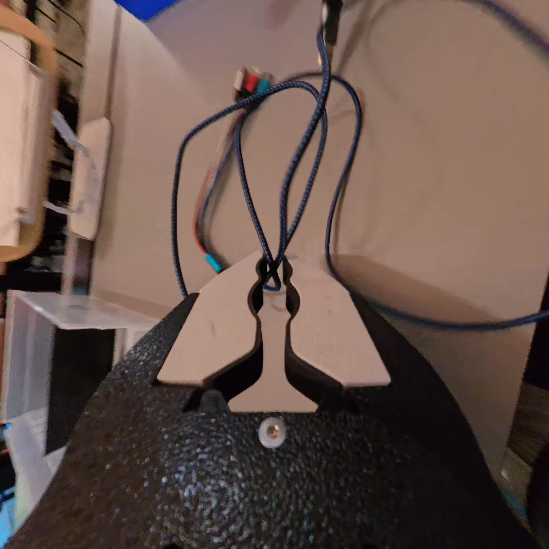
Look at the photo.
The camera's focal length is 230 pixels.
[request] Depth estimate for pixel (355, 130), please. I need it in centimeters. Reply in plain English.
[reply] Its depth is about 16.2 centimeters.
[request] Distance from camera to pixel (394, 268): does it exceed 20 centimeters? Reply YES or NO.
[reply] NO
[request] Now determine: pixel (527, 493) or pixel (332, 329), which is farther from the camera? Reply in plain English.
[reply] Farther: pixel (527, 493)
[request] What's the z-distance of pixel (204, 203) from the camera (centimeters)? Reply in plain English.
[reply] Depth: 25.7 centimeters.
